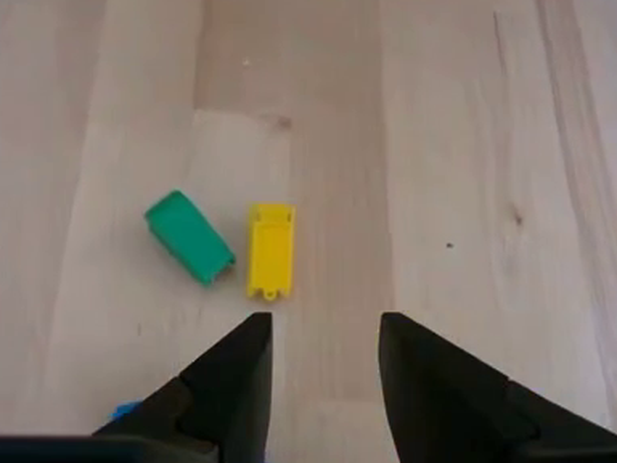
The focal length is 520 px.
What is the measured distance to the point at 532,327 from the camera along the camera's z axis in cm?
23.6

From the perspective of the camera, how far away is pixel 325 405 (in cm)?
20.7

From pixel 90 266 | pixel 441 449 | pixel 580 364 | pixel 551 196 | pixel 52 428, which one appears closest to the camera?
pixel 441 449

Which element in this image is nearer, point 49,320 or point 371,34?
point 49,320

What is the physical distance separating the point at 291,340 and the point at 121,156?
0.363 feet

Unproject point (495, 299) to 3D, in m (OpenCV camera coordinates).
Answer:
(0.083, 0.031, 0.237)

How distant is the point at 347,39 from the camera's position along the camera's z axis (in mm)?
275

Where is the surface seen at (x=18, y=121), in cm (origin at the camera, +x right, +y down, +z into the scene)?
(-13.0, -4.9, 22.6)

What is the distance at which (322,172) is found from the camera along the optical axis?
0.801ft

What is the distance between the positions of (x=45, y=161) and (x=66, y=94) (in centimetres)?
3.6

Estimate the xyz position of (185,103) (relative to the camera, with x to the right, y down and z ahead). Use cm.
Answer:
(-5.8, -6.0, 24.4)

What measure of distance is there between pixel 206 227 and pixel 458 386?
0.496ft

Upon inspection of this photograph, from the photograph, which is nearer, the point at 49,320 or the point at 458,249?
the point at 49,320

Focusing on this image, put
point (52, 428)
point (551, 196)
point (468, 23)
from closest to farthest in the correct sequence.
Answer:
1. point (52, 428)
2. point (551, 196)
3. point (468, 23)

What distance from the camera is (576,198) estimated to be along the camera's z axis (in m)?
0.265

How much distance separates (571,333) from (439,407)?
191 mm

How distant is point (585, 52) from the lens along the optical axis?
301 mm

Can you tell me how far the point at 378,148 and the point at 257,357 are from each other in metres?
0.188

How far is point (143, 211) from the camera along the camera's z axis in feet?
0.729

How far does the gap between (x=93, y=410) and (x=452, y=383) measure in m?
0.162

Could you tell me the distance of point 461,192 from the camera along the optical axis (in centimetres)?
25.4

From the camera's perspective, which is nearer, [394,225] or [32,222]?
[32,222]

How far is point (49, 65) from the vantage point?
23.9 centimetres
